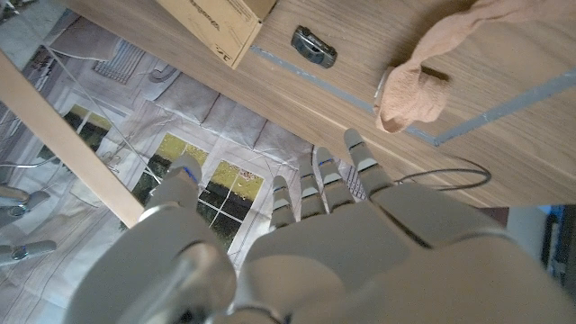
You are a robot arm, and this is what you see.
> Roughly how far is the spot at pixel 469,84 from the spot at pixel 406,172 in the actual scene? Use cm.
28.0 cm.
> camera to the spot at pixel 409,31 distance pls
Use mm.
231 mm.
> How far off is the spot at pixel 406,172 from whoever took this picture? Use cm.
49.7 cm.
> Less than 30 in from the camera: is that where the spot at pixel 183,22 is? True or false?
True.
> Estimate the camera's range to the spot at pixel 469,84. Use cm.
24.8 cm.
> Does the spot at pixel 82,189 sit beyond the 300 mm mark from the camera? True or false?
True.
